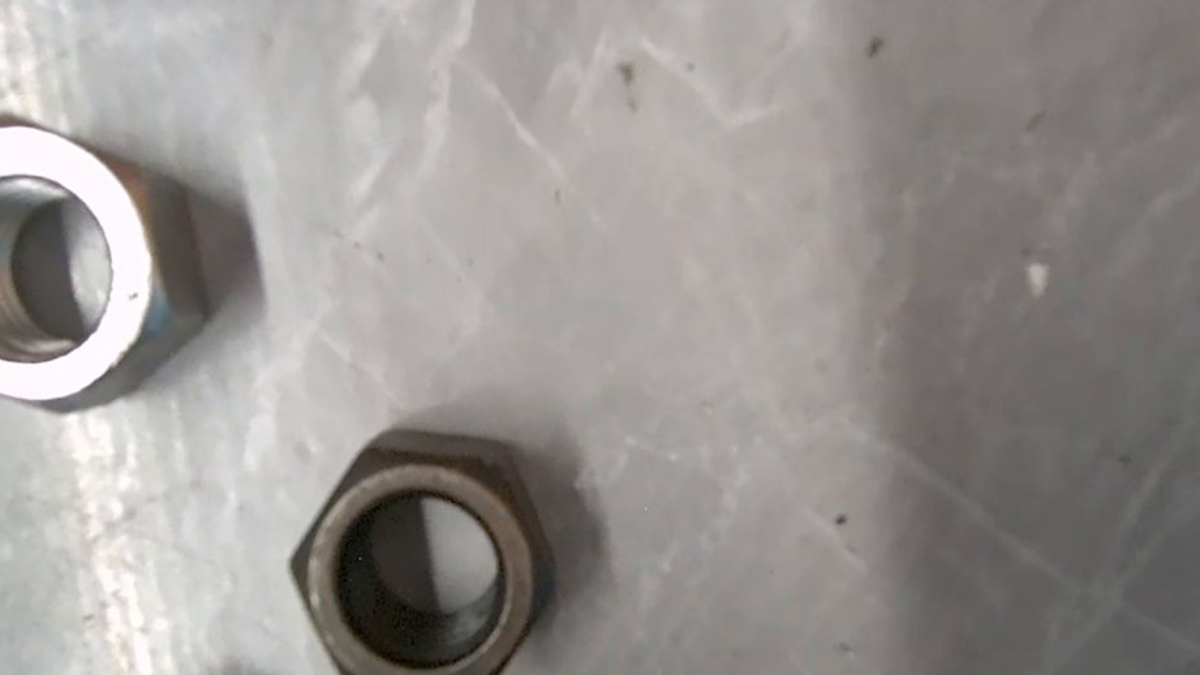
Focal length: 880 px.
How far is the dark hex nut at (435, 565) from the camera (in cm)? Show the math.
Physical span ≈ 2.5 cm
Endpoints: (297, 551), (550, 578)
Span in the image = √((550 - 297)² + (578 - 551)²) = 254 px
Distance = focal length × physical span / span in the image = 880 × 2.5 / 254 = 8.7 cm
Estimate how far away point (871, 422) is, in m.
0.098
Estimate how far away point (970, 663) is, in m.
0.101
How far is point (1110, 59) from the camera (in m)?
0.093
